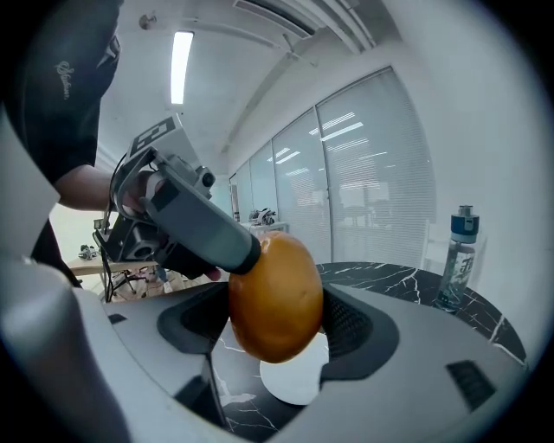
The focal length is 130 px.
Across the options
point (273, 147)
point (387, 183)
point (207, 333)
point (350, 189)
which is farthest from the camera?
point (273, 147)

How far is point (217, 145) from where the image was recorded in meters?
3.910

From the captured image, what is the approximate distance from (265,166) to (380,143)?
6.831 ft

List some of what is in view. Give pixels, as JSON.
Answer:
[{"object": "plate", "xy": [294, 381]}]

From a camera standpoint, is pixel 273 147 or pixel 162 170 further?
pixel 273 147

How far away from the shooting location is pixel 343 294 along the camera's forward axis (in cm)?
6.2

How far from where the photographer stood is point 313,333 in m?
0.064

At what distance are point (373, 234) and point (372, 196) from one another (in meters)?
0.383

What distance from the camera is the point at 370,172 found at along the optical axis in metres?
1.078

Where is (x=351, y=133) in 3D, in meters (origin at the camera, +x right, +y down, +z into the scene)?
(0.797, -0.920, 1.139)

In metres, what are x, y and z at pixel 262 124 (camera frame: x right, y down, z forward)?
(-0.309, -2.021, 2.400)

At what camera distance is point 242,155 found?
3364 mm

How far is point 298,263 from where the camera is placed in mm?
69

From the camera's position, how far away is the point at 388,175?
950 mm

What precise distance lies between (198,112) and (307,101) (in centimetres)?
248.2

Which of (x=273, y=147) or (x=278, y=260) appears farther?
(x=273, y=147)

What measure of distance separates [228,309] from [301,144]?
81.13 inches

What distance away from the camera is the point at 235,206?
4334mm
